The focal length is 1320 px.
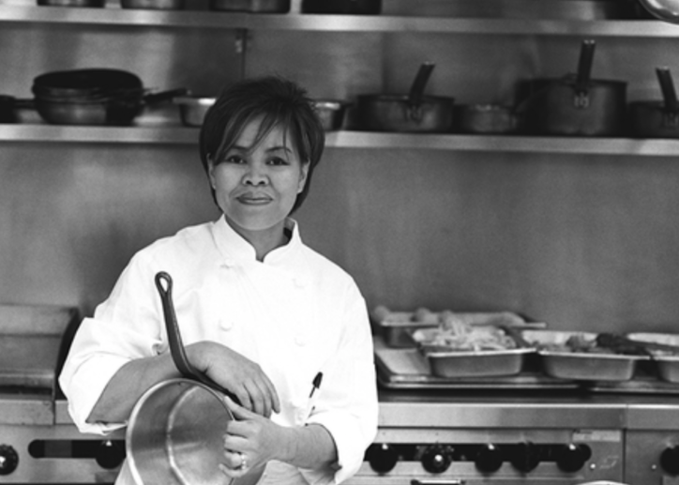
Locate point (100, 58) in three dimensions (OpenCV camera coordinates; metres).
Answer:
(-0.77, -0.59, 4.23)

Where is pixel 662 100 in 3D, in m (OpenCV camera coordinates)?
(1.03, -0.45, 4.26)

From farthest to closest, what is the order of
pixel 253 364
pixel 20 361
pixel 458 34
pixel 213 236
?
pixel 458 34, pixel 20 361, pixel 213 236, pixel 253 364

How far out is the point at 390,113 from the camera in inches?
155

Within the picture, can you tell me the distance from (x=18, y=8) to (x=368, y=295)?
1446mm

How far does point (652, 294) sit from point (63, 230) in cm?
196

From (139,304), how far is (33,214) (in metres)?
1.69

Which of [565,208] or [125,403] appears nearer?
[125,403]

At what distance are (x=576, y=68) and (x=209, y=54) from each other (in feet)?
3.92

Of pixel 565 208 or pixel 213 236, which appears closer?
pixel 213 236

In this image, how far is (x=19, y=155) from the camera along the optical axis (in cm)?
422

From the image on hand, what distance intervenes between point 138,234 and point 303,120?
1.69 meters

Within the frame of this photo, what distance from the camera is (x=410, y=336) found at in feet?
13.0

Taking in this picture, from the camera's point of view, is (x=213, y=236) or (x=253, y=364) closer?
(x=253, y=364)

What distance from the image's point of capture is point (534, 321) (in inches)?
170

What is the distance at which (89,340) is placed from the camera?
2.54 meters

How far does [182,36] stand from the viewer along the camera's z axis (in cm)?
425

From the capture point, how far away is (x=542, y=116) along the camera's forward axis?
405cm

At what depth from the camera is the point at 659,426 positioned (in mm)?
3527

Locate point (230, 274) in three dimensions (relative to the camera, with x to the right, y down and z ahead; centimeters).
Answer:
(-23, 7, 278)

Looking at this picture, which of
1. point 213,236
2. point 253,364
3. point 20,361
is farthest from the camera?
point 20,361

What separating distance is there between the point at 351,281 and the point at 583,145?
4.30ft

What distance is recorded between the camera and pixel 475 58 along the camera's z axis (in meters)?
4.36
